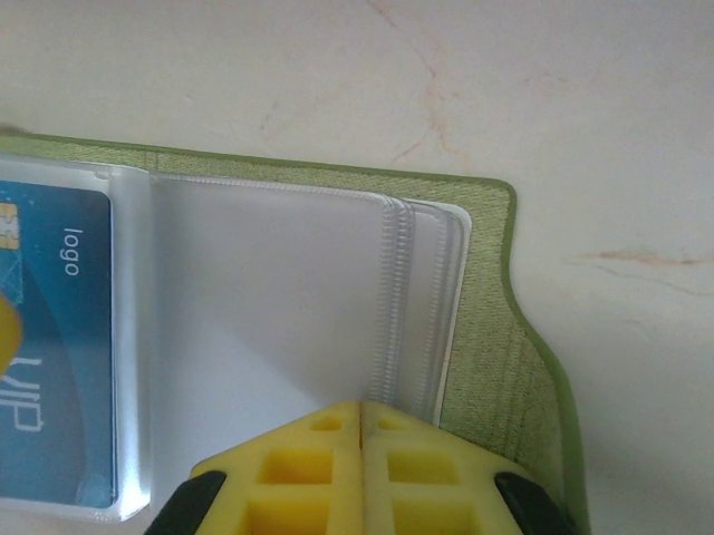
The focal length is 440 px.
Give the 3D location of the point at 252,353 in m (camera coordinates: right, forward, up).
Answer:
(-0.024, 0.105, -0.021)

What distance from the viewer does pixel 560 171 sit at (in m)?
0.076

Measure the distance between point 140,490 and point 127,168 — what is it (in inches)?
3.44

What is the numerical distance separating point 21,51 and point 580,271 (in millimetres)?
166

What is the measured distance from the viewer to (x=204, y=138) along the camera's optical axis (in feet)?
0.354

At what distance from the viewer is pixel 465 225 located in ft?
0.276

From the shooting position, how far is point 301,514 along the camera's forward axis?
60mm

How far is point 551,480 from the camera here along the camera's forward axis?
0.271 feet

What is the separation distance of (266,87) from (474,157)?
0.163 feet

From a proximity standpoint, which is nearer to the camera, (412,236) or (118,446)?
(412,236)

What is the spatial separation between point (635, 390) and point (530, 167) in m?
0.044

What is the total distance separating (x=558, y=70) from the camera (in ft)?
0.243

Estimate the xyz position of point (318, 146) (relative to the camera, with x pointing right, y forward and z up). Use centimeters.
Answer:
(-0.8, 9.5, 2.6)

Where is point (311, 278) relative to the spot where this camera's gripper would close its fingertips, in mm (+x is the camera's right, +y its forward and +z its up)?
(-11, 3, 31)

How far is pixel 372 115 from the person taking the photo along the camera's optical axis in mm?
89

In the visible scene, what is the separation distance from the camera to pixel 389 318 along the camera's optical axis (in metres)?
0.091

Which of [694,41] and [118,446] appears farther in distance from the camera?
[118,446]

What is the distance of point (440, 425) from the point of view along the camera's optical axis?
3.51 inches

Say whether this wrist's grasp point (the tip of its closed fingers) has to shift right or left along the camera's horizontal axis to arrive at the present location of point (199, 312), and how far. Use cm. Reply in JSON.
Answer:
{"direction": "left", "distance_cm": 4.0}

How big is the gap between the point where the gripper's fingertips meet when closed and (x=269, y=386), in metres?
0.025

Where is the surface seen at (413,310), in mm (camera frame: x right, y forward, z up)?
(12, 89, -9)

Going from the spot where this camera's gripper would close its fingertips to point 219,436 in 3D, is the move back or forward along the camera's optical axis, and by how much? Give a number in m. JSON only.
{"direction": "forward", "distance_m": 0.018}

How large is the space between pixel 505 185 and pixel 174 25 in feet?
0.291

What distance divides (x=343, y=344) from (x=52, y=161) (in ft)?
0.269

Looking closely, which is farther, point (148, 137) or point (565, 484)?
point (148, 137)
